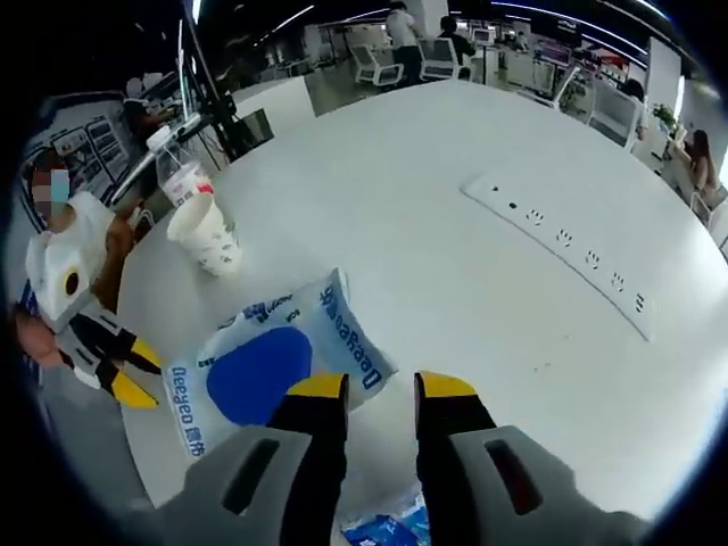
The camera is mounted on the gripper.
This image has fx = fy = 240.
**The surface at column 188, row 356 and the surface at column 406, row 69: distance?**
Best guess: 3.271 m.

**The surface at column 393, row 337 and the surface at column 308, row 124: distance?**
Best guess: 0.531 m.

**The surface at column 496, row 340 and the surface at column 433, row 63: distance?**
Best guess: 2.945 m.

**Tell me the distance from the viewpoint to the surface at column 308, row 124.**
0.489 m.

**what is distance of the surface at column 342, row 240 to the camera**
0.243 m from the camera.

**Find the distance between the surface at column 433, row 63 and the camera.**
1.900 m.

**Let me know the depth of the surface at column 496, row 340.**
I'd estimate 0.160 m.

